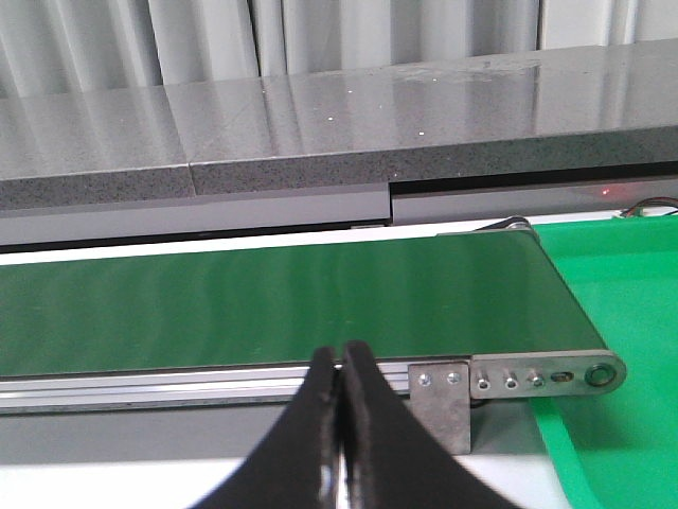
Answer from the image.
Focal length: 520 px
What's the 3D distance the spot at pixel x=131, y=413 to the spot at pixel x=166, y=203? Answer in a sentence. The distance separating the spot at pixel x=131, y=413 and the spot at pixel x=166, y=203 is roughly 29.9 cm.
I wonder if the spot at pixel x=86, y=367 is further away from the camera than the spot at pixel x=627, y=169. nope
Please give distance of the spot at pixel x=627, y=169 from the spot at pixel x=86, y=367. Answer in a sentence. The spot at pixel x=86, y=367 lies at a distance from the spot at pixel x=627, y=169 of about 57.0 cm.
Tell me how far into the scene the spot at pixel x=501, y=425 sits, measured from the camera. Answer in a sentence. The spot at pixel x=501, y=425 has a depth from the camera of 33.8 cm.
